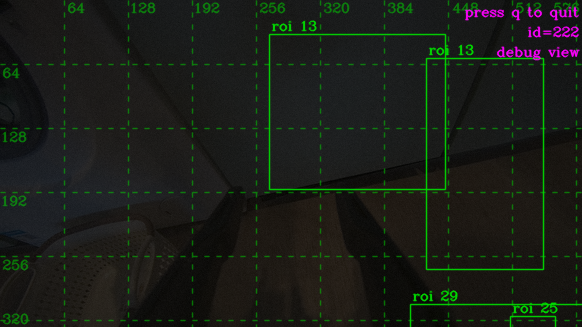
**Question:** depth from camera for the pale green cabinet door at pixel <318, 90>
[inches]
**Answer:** 11.5

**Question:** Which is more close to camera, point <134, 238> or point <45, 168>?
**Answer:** point <45, 168>

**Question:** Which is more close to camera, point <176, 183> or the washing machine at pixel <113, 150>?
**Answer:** washing machine at pixel <113, 150>

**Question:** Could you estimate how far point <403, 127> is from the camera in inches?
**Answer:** 14.3

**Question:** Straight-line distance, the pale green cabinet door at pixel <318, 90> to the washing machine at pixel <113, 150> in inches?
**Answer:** 12.6

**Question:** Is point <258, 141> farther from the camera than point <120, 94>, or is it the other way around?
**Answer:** point <258, 141>

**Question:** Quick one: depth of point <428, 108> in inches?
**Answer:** 13.3

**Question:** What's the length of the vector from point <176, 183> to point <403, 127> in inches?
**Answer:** 16.2

